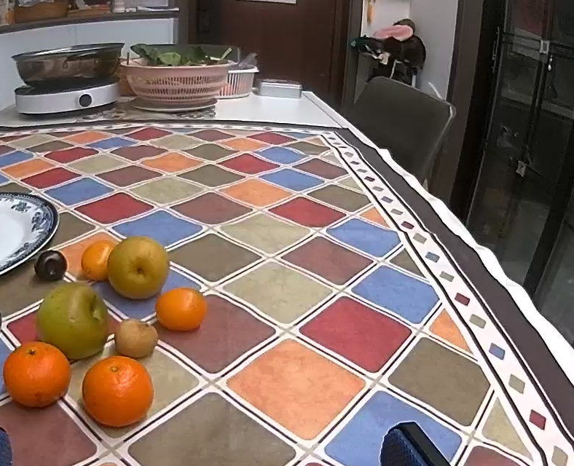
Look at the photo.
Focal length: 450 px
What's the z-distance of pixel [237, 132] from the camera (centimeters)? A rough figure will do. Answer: 80 cm
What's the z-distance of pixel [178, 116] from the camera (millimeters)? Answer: 894 mm
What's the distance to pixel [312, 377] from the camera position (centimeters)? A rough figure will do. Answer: 28 cm
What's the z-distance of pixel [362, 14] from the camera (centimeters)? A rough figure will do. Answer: 226 cm
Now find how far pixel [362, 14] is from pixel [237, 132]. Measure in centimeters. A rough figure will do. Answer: 186 cm
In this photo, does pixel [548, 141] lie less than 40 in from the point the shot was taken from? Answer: Nope
